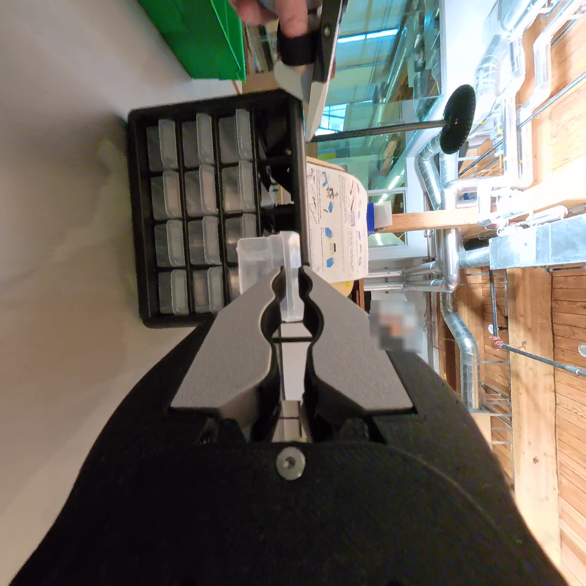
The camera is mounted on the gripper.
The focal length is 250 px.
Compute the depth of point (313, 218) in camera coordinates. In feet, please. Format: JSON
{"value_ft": 1.9}
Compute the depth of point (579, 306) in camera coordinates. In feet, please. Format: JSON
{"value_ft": 8.1}
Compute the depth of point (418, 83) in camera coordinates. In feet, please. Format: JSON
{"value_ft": 13.7}
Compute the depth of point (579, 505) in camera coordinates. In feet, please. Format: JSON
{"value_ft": 8.5}
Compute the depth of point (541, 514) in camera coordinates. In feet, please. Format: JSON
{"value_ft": 9.2}
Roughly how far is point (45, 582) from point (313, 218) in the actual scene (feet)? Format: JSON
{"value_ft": 2.0}
